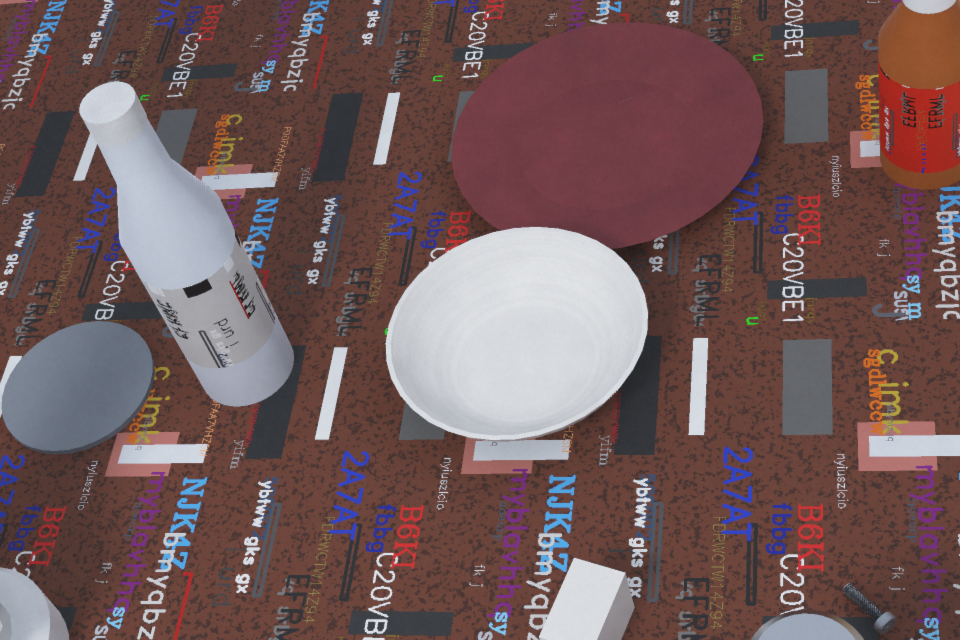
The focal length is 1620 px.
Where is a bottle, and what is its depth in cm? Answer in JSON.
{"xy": [188, 256], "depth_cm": 88.3}
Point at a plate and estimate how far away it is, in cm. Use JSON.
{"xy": [608, 133], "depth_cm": 106.2}
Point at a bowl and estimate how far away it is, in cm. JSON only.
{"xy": [517, 334], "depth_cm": 97.5}
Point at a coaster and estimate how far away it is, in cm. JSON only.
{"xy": [78, 387], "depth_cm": 101.9}
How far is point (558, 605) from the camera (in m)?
0.820
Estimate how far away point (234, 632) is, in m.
0.892
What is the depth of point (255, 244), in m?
1.070
